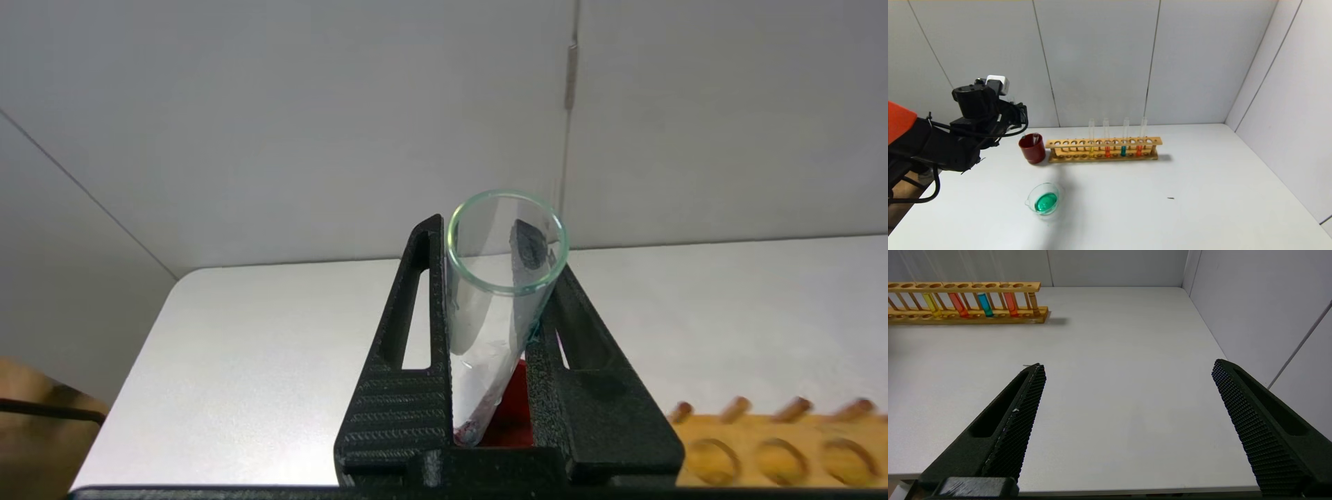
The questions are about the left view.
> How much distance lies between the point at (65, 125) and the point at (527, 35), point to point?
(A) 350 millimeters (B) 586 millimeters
A
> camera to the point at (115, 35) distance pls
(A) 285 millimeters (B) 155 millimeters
A
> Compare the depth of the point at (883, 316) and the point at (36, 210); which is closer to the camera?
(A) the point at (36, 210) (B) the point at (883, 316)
B
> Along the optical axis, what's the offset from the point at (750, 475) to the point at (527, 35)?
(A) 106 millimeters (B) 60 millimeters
B
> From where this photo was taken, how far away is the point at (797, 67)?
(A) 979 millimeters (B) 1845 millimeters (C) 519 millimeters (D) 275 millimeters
D
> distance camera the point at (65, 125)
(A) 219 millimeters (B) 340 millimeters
B
